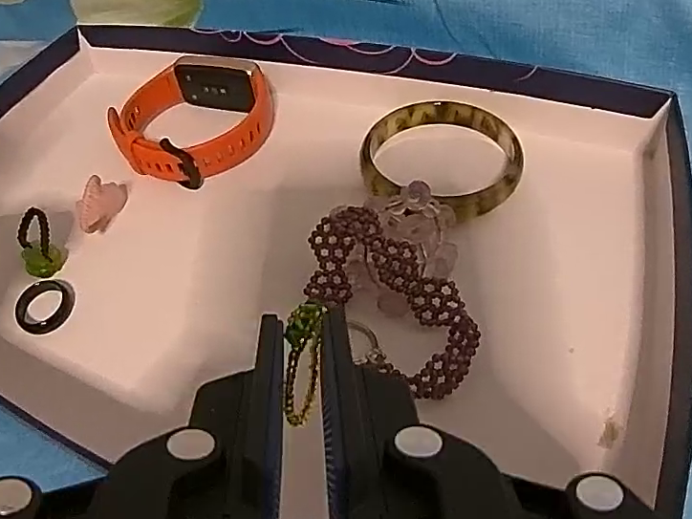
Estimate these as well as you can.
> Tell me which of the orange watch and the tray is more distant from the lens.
the orange watch
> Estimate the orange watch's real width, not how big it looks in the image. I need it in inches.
2.7 in
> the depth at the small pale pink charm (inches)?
8.7 in
